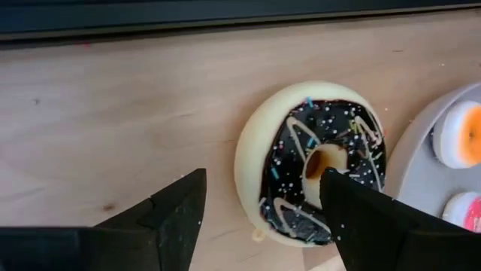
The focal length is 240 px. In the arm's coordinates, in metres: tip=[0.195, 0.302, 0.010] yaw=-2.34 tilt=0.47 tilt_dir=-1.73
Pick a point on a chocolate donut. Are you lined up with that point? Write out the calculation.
Chocolate donut: pixel (316, 172)
Going straight down, the gripper lands at: (265, 180)
Offset right in the picture ≈ 0.032 m
Offset up in the picture ≈ 0.000 m
Picture right, in the arm's axes = (cos(yaw), sin(yaw)) = (cos(-2.34), sin(-2.34)) = (-0.696, -0.718)
Picture up, in the arm's axes = (-sin(yaw), cos(yaw)) = (0.718, -0.696)
Move = offset right × picture right + offset up × picture up = 0.032 × (-0.696, -0.718) + 0.000 × (0.718, -0.696) = (-0.022, -0.023) m
New position = tip + move = (0.195, 0.302) + (-0.022, -0.023) = (0.173, 0.279) m
Distance to move = √((-0.022)² + (-0.023)²) = 0.032 m
Lined up (within 0.02 m)? 0.032 ≥ 0.02, so no
